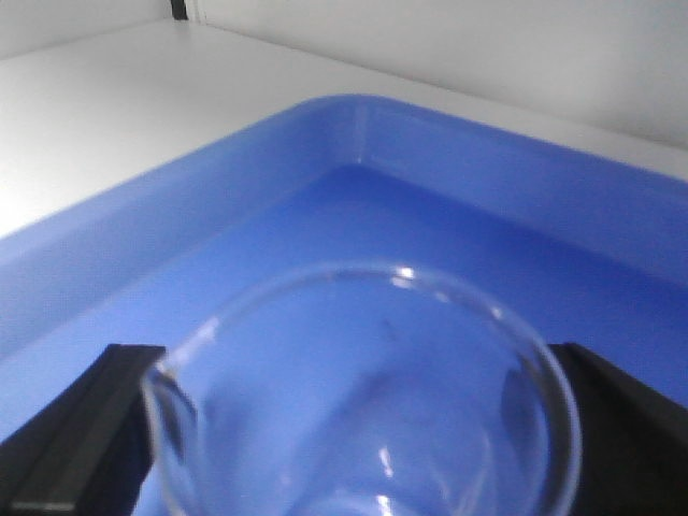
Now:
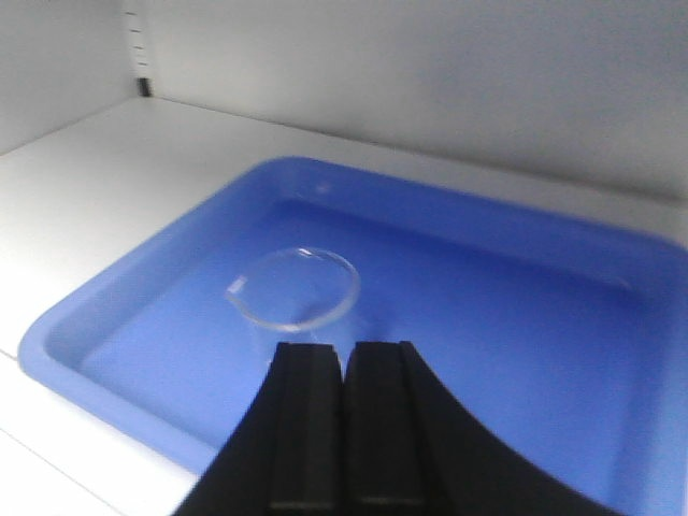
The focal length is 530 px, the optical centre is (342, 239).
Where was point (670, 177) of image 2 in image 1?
out of view
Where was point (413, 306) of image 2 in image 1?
hidden
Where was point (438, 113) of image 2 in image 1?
[608, 58]
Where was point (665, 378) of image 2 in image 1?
out of view
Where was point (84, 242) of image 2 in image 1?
[18, 192]
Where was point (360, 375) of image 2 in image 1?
on the gripper
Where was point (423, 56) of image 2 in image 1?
out of view
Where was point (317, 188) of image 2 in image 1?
[401, 152]
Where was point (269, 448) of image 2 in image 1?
on the gripper
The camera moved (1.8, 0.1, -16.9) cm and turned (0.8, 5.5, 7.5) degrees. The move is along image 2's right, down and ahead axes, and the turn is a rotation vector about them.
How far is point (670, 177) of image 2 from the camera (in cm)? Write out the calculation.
Match in image 1: out of view, so can't triangulate
Depth: about 41.1 cm
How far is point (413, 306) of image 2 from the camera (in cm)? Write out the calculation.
Match in image 1: hidden, so can't triangulate
Depth: about 32.2 cm
